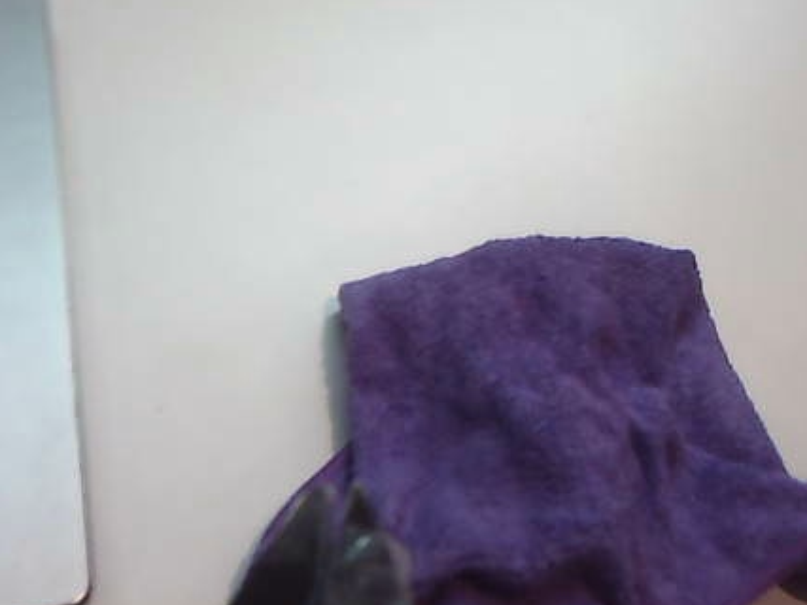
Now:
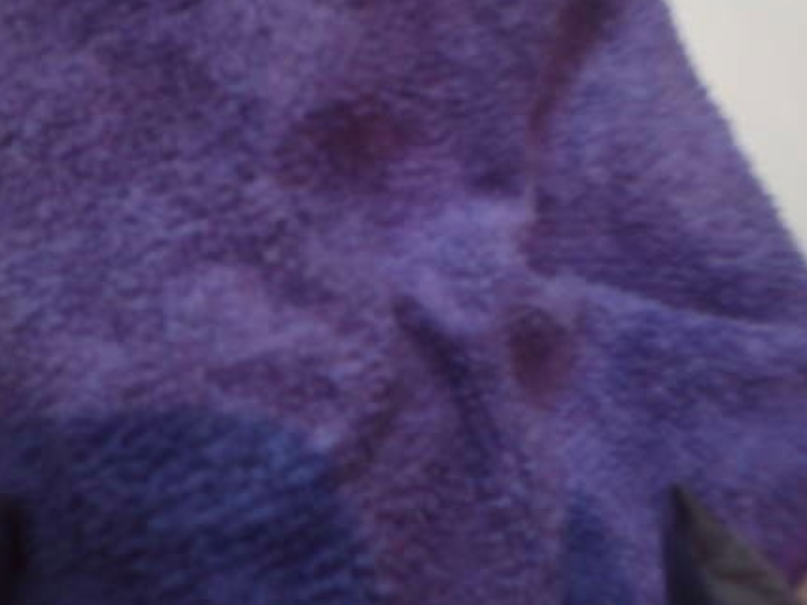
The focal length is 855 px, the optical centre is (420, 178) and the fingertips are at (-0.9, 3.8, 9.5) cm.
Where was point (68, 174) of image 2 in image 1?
[506, 332]
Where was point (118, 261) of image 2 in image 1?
[531, 365]
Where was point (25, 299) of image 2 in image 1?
[493, 374]
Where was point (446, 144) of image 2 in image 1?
[630, 360]
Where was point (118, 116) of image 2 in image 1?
[522, 314]
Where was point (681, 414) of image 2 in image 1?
[728, 505]
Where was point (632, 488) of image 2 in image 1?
[704, 534]
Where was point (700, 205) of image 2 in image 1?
[732, 417]
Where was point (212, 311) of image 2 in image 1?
[572, 388]
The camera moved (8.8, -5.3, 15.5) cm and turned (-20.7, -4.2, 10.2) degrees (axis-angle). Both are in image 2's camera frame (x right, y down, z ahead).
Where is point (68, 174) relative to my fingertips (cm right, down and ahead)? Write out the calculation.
In image 1: (506, 332)
Lens distortion: small
With the camera's turn undone = (506, 332) rotated by (20.7, 4.2, -10.2) degrees = (569, -3)
Shift in x = 569 − 68 = 501 px
Pixels from centre = 569 − 420 = 149 px
Depth = (focal length × move right − pixels from centre × move ahead) / shift = (855 × 8.8 − 149 × 15.5) / 501 = (7524 − 2309.5) / 501 = 5214.5 / 501 = 10.4 cm
Right of the camera = (x − centre x) × depth / focal length = (68 − 420) × 10.4 / 855 = -4.3 cm
Down from the camera = (y − centre y) × depth / focal length = (174 − 178) × 10.4 / 855 = 0.0 cm
Offset = (right, down, depth) − fingertips = (-4.3, 0.0, 10.4) − (-0.9, 3.8, 9.5) = (-3.4, -3.8, 0.9) cm
Would closing now pinch that exact spot? no
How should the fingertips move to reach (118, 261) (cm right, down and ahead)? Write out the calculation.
In image 1: (531, 365)
Lens distortion: small
With the camera's turn undone = (531, 365) rotated by (20.7, 4.2, -10.2) degrees = (598, 26)
Shift in x = 598 − 118 = 480 px
Pixels from centre = 598 − 420 = 178 px
Depth = (focal length × move right − pixels from centre × move ahead) / shift = (855 × 8.8 − 178 × 15.5) / 480 = (7524 − 2759) / 480 = 4765 / 480 = 9.9 cm
Right of the camera = (x − centre x) × depth / focal length = (118 − 420) × 9.9 / 855 = -3.5 cm
Down from the camera = (y − centre y) × depth / focal length = (261 − 178) × 9.9 / 855 = 1.0 cm
Offset = (right, down, depth) − fingertips = (-3.5, 1.0, 9.9) − (-0.9, 3.8, 9.5) = (-2.6, -2.8, 0.4) cm
Would closing now pinch that exact spot? no
